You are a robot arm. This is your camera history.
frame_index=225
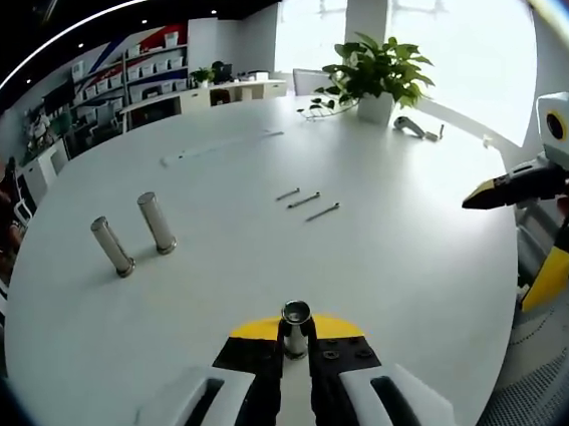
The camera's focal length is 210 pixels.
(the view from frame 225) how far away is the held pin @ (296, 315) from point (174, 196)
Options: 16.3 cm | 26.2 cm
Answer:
26.2 cm
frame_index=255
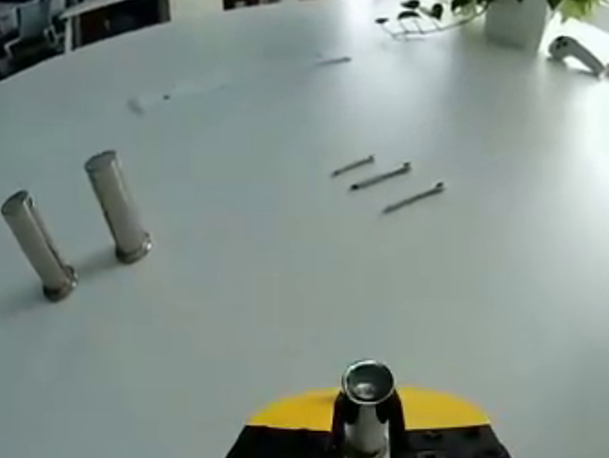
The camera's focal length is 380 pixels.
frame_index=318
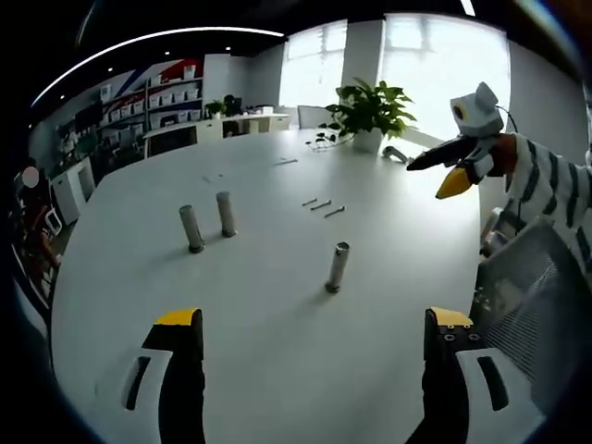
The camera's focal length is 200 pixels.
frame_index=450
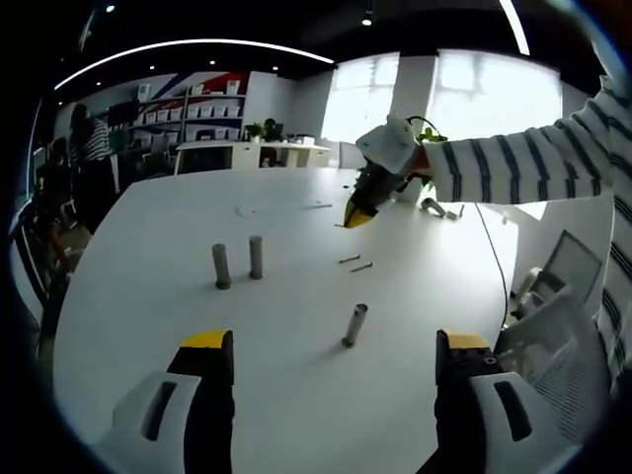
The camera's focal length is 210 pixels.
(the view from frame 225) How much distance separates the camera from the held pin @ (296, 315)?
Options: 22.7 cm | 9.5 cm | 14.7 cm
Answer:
9.5 cm
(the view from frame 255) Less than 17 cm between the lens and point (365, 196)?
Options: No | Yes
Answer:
No
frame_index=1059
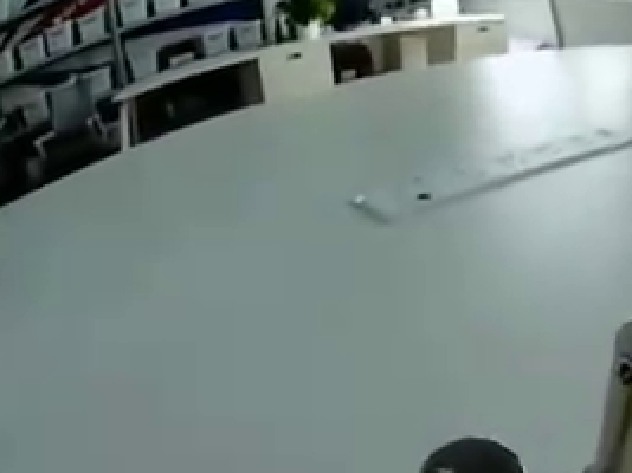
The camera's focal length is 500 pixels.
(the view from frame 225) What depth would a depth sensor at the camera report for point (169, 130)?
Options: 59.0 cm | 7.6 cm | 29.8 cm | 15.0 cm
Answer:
59.0 cm
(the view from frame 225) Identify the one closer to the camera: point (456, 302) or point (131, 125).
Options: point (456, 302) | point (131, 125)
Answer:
point (456, 302)
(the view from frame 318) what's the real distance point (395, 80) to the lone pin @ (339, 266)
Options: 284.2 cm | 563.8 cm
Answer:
284.2 cm
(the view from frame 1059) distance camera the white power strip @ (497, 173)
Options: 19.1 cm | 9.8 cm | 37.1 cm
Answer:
37.1 cm
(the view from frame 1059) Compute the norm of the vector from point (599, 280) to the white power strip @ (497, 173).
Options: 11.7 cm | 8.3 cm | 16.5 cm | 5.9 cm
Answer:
16.5 cm
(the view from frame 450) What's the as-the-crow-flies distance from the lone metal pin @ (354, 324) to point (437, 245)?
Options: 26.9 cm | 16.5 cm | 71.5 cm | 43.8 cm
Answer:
43.8 cm
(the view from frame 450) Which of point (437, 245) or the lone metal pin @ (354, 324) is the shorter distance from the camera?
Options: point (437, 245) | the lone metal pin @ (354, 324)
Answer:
the lone metal pin @ (354, 324)
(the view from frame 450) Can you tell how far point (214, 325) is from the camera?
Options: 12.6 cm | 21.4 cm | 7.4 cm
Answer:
21.4 cm
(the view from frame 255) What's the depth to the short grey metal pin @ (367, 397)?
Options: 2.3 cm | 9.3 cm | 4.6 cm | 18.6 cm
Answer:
9.3 cm
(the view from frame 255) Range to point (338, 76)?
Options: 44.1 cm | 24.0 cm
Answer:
44.1 cm
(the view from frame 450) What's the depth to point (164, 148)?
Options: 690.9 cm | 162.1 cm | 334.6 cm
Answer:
334.6 cm
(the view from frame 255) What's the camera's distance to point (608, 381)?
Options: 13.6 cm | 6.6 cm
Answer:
13.6 cm
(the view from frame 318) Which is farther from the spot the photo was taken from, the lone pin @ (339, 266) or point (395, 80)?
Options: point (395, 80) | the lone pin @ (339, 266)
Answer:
point (395, 80)
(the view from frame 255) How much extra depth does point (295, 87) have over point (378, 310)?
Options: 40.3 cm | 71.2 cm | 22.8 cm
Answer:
22.8 cm
